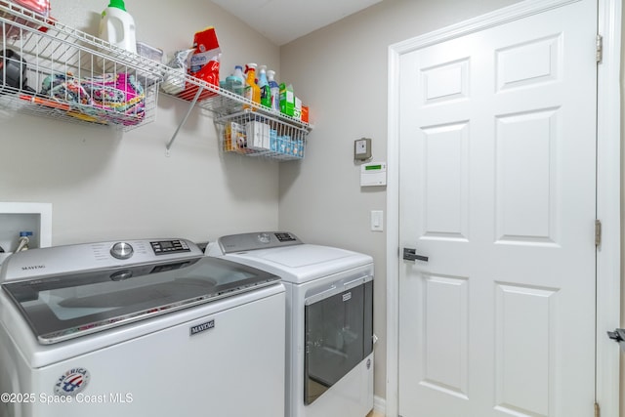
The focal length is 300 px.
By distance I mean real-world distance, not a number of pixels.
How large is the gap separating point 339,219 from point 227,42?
1.40 m

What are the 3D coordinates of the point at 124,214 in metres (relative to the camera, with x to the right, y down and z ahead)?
(-0.94, 0.03, 1.49)

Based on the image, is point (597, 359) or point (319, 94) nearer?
point (597, 359)

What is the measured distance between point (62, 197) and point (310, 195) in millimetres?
1406

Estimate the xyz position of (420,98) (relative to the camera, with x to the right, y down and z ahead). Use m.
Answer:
(0.64, -0.65, 1.76)

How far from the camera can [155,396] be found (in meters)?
0.82

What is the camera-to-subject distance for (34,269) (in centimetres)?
103

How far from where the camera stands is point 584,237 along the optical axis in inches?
52.5

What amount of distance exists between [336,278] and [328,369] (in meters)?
0.45

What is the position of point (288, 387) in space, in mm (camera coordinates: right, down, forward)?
(-105, 786, 1306)

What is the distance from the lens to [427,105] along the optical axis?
1739 millimetres

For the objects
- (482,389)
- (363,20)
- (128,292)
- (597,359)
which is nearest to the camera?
(128,292)

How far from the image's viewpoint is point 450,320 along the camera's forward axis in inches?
65.3

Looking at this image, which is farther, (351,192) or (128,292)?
(351,192)

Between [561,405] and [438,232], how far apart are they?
946mm

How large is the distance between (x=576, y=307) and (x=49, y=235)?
7.66ft

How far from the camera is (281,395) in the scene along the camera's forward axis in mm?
1229

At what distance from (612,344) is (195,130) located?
232 cm

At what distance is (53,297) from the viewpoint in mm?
892

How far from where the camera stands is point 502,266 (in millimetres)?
1521

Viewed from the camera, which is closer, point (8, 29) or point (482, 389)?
point (8, 29)

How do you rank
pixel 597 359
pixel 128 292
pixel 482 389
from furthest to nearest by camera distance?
1. pixel 482 389
2. pixel 597 359
3. pixel 128 292

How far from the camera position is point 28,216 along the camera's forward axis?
123 cm
